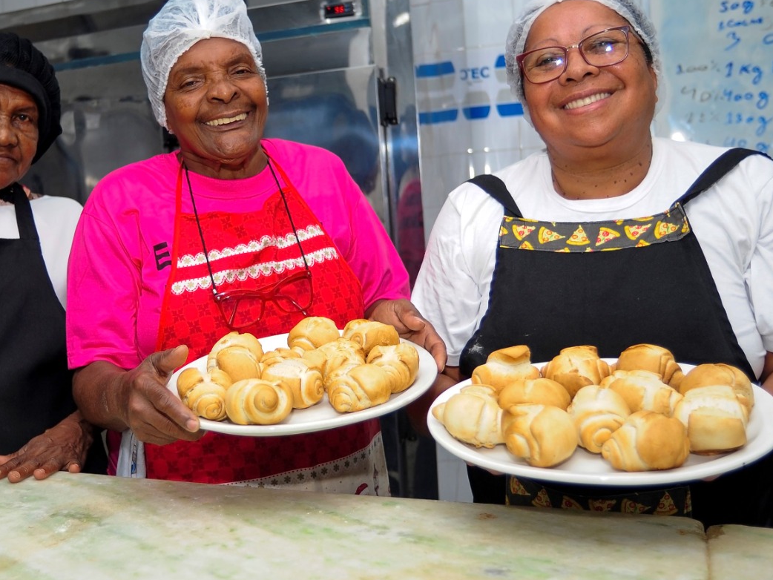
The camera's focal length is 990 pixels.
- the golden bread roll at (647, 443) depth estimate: 94.5 cm
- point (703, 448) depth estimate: 97.9 cm
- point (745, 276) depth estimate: 137.4 cm
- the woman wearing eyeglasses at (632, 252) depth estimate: 140.7 cm
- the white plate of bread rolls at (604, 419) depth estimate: 100.4 cm
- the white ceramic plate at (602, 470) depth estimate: 98.5 cm
